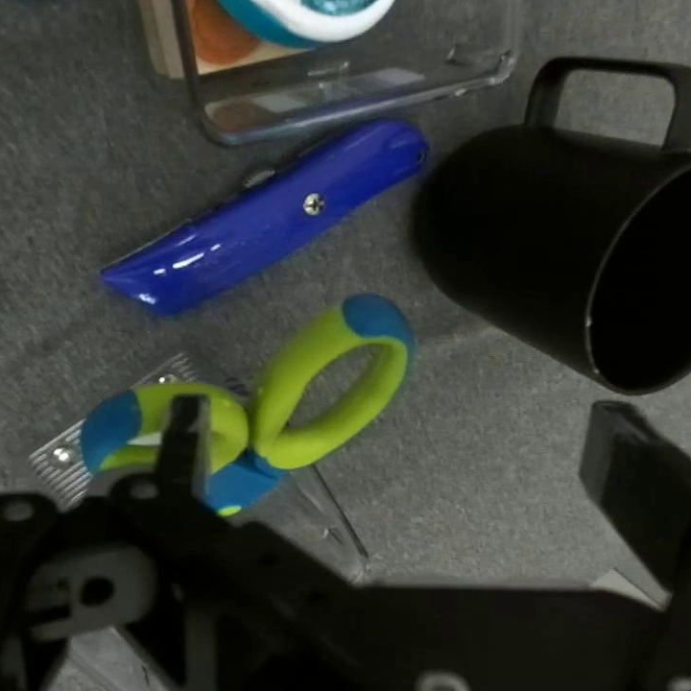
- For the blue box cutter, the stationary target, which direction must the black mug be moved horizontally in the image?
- Left.
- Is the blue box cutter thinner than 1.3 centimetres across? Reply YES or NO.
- NO.
